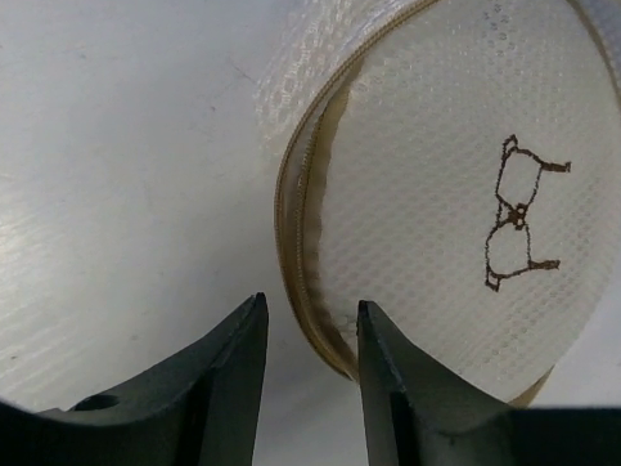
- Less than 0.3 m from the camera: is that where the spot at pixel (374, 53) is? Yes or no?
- yes
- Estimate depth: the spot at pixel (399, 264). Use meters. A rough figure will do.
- about 0.16 m
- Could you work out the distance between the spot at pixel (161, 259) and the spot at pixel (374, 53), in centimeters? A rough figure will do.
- about 10 cm
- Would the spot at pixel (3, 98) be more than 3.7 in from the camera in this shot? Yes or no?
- yes
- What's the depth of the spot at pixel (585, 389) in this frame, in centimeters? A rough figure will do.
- about 24 cm
